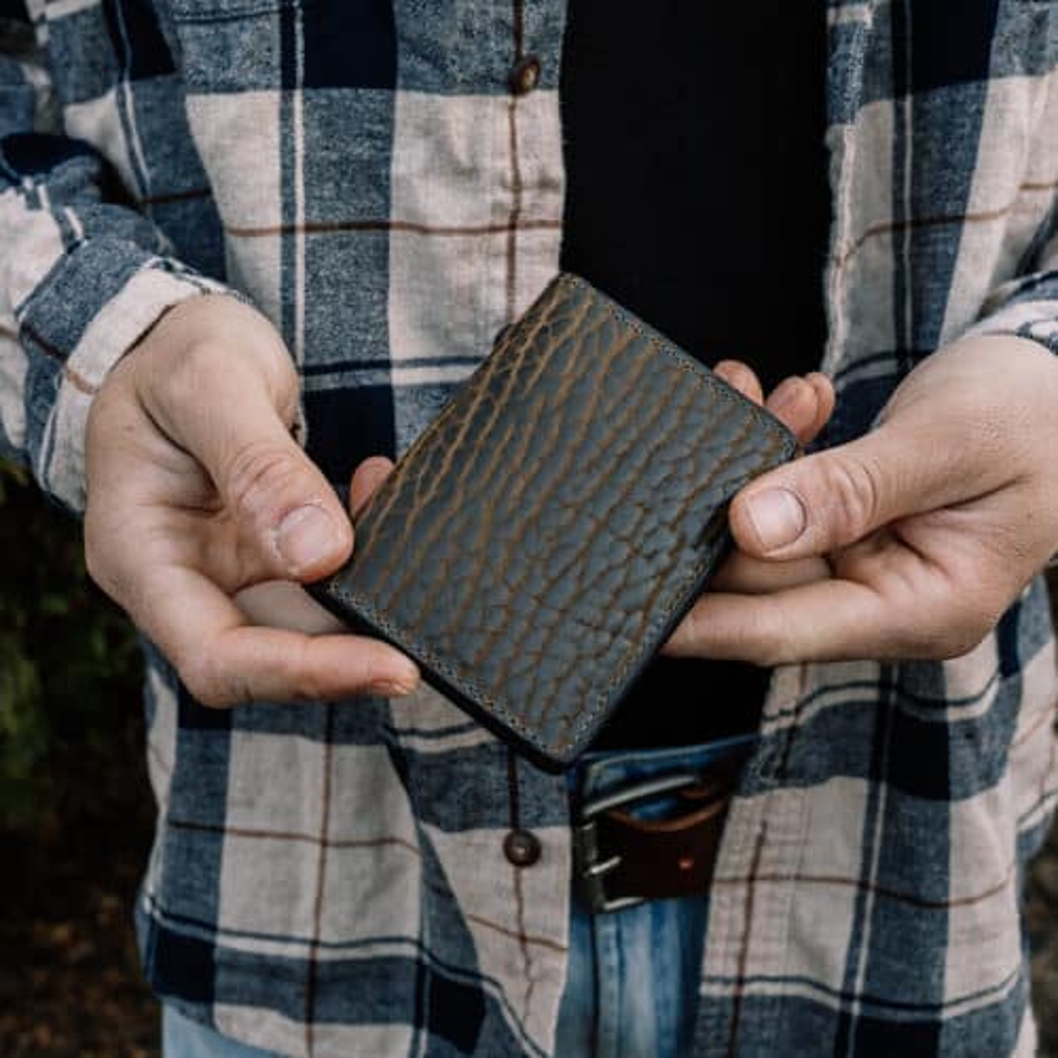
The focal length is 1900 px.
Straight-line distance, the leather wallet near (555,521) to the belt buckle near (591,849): 13 cm.
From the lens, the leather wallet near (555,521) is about 54 cm away.
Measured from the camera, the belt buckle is 62 cm away.
